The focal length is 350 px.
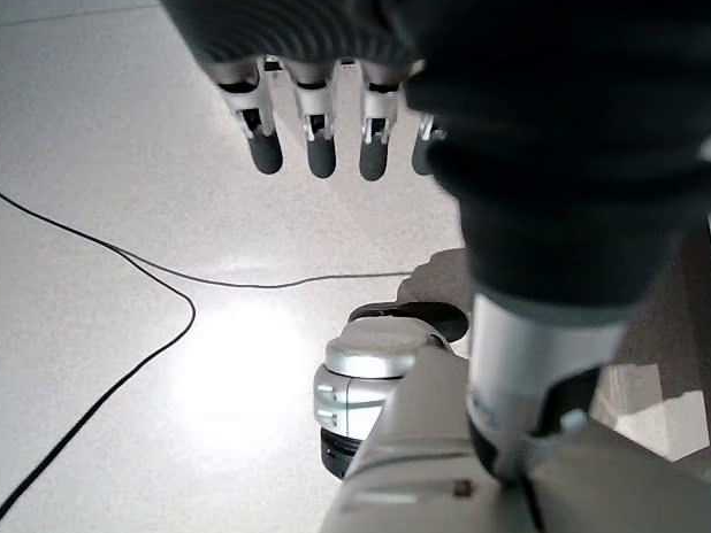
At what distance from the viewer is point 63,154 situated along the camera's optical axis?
28.61 inches

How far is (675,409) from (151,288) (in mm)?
923

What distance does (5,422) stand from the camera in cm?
65.2

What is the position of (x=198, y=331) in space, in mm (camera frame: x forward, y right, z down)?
(646, -295, 120)

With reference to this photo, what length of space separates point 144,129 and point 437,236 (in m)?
0.613

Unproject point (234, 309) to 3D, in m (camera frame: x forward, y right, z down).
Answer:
(0.648, -0.228, 0.079)

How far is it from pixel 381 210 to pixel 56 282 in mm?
648

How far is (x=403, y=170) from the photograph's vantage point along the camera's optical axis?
67.1 centimetres

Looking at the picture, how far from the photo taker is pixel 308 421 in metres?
0.601

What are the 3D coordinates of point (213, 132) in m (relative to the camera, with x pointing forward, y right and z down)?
(0.707, -0.279, -0.261)

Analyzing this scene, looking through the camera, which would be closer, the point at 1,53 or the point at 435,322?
the point at 435,322

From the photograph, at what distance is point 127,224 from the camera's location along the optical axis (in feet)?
2.266

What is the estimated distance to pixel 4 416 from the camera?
65.4 cm

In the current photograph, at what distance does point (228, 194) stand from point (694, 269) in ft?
2.619

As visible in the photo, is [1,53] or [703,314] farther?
[1,53]

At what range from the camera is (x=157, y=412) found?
63.0 cm

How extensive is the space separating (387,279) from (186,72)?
1.881 ft

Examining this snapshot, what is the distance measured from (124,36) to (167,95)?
17.2cm

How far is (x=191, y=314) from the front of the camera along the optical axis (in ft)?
2.141

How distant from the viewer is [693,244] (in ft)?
1.924
